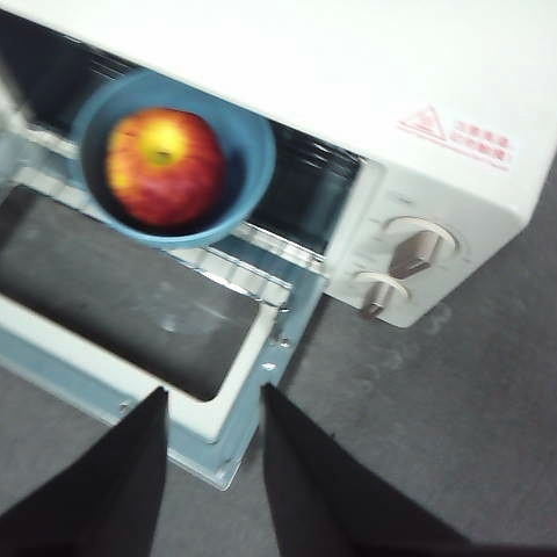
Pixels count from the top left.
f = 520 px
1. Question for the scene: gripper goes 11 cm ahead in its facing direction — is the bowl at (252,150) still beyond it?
yes
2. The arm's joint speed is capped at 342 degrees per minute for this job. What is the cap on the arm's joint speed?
342 degrees per minute
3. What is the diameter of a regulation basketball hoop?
18 inches (about 46 cm)
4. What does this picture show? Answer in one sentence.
A red and yellow apple sits in a blue bowl at the opening of a white toaster oven whose door is open.
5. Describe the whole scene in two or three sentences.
A white toaster oven with two knobs and a red warning label stands on a dark grey surface with its door folded down. A blue bowl with a red and yellow apple in it rests at the oven's opening. Two dark gripper fingers reach in from the bottom edge of the view.
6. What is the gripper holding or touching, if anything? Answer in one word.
Nothing
